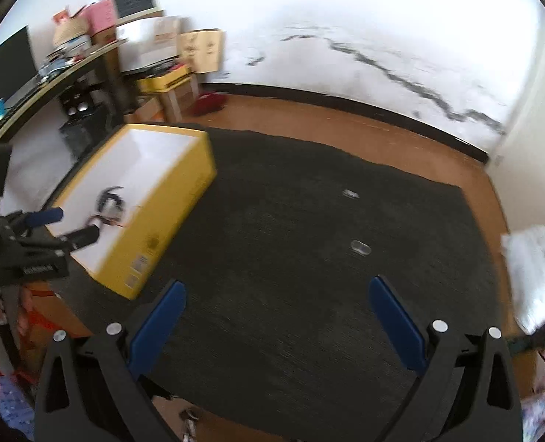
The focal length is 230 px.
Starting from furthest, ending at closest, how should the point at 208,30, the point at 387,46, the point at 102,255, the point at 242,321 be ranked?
the point at 208,30, the point at 387,46, the point at 102,255, the point at 242,321

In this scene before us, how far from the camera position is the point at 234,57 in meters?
1.338

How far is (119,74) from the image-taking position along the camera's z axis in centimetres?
96.6

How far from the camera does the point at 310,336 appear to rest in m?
0.286

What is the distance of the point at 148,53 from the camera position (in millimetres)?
951

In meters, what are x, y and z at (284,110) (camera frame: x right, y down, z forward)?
(0.079, -0.768, 1.448)

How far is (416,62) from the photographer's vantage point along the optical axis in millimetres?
943

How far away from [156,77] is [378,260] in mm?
1480

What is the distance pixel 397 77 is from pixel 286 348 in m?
1.597

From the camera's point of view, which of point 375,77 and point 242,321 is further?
point 375,77

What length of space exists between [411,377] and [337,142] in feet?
4.101

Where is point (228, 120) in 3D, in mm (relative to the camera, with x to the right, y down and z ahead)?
(-299, -670, 1394)

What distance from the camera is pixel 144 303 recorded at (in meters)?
0.307

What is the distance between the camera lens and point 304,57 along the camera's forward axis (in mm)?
1219

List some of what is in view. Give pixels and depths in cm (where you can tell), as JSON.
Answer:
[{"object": "mat", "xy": [296, 233], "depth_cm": 38.0}, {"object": "box", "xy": [167, 211], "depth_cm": 34.7}, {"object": "patterned white cloth", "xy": [535, 270]}, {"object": "ring", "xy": [361, 247]}]

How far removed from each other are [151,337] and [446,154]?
1.826 meters

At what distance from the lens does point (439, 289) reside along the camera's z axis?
308 mm

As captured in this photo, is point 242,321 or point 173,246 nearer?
point 242,321
